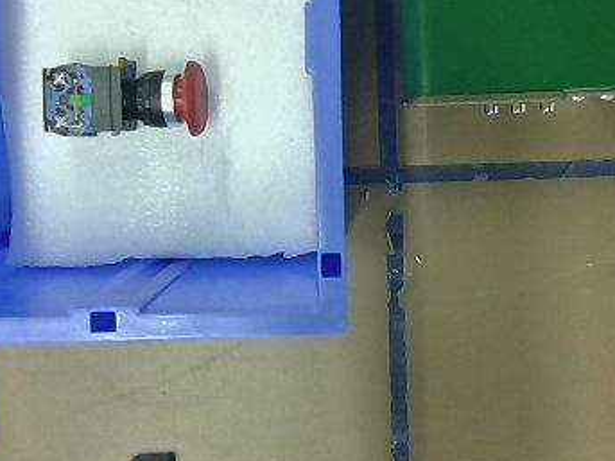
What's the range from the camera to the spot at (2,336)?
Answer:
35.7 cm
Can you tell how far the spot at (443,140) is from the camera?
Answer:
48.1 cm
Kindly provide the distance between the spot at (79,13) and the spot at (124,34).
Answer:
2.6 cm
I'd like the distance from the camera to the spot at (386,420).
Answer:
50.0 cm
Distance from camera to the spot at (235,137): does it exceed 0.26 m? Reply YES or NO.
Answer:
YES
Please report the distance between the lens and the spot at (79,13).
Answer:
44.9 cm
